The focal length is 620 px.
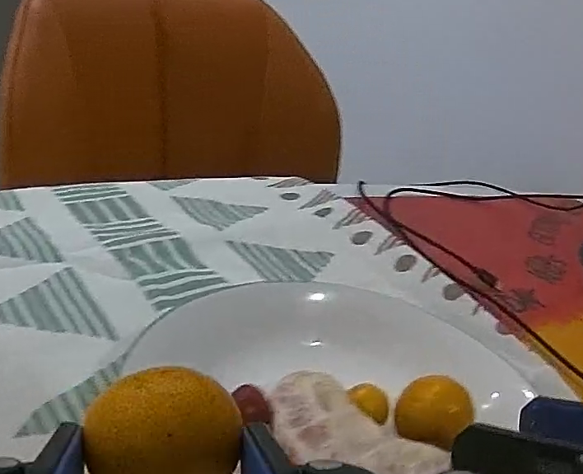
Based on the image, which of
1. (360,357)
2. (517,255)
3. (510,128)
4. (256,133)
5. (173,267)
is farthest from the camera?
(510,128)

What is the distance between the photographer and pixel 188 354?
0.265m

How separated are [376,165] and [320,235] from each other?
79.3cm

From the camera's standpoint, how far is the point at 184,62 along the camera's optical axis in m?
0.760

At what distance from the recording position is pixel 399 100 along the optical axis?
3.812 feet

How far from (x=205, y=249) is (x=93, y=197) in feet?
0.363

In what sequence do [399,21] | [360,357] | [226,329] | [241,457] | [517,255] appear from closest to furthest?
[241,457]
[226,329]
[360,357]
[517,255]
[399,21]

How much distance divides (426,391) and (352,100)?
1.071m

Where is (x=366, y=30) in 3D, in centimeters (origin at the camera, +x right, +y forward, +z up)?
(16.5, 121.0, 42.3)

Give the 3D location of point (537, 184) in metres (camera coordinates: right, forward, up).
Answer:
(0.402, 0.936, 0.090)

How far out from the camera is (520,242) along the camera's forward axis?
59.9cm

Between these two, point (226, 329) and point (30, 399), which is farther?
point (226, 329)

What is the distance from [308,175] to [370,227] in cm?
36.7

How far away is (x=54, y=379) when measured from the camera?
26.1 centimetres

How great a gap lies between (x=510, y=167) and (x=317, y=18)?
593 mm

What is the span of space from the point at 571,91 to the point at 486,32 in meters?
0.192

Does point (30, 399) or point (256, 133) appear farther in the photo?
point (256, 133)

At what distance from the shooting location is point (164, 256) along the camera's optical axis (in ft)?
1.276

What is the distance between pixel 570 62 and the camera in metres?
0.857

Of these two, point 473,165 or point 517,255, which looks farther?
point 473,165

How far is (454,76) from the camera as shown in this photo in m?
1.047

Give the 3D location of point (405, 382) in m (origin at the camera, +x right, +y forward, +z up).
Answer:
(0.061, 0.308, -0.073)

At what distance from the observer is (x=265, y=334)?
0.985ft
